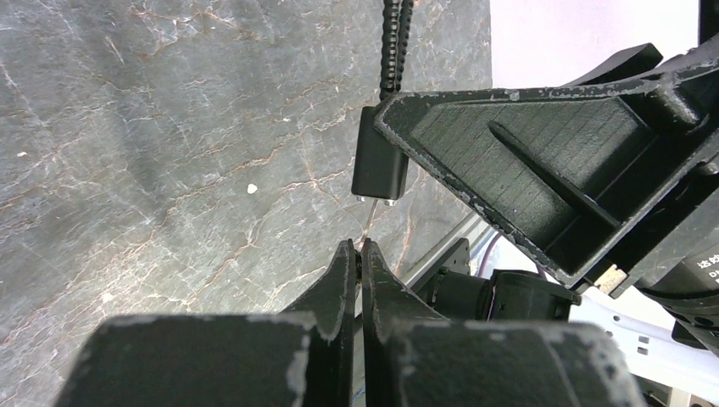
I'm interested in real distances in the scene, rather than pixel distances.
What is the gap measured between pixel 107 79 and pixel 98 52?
1.2cm

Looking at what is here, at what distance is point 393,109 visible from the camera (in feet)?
0.383

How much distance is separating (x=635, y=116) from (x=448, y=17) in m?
0.373

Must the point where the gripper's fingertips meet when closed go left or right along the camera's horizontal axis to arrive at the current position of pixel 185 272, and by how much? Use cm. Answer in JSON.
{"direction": "left", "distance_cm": 10.1}

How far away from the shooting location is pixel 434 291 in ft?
1.418

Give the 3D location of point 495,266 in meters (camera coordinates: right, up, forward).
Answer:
(0.216, -0.102, 0.609)

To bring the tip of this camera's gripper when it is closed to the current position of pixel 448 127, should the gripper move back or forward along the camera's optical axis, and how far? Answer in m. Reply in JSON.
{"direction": "back", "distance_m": 0.032}

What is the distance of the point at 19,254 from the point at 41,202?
0.075ft

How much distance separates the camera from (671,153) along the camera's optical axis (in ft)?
0.363

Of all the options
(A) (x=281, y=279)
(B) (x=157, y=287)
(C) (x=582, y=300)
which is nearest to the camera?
(B) (x=157, y=287)

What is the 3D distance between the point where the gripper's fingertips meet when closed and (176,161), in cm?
11.9

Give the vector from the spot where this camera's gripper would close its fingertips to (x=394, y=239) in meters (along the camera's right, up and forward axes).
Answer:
(0.032, -0.018, 0.236)

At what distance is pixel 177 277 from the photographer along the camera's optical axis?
0.673ft

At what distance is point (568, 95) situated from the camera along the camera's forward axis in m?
0.112

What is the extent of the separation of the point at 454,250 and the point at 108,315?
0.393 meters

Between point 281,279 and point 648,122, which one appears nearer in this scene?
point 648,122

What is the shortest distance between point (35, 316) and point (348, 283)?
15.2 centimetres

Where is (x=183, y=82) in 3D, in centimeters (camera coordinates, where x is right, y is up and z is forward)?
(-9.8, 6.6, 19.7)

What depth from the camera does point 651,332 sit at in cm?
33.8

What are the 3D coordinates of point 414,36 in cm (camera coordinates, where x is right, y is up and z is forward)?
(5.0, 17.4, 37.7)

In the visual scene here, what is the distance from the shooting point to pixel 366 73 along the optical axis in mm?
321

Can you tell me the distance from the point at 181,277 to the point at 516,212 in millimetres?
180

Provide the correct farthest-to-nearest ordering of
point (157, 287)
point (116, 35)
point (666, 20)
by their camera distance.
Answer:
point (666, 20), point (157, 287), point (116, 35)

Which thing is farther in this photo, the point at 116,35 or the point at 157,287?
the point at 157,287

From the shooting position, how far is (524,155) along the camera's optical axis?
116 mm

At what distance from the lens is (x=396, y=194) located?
126 mm
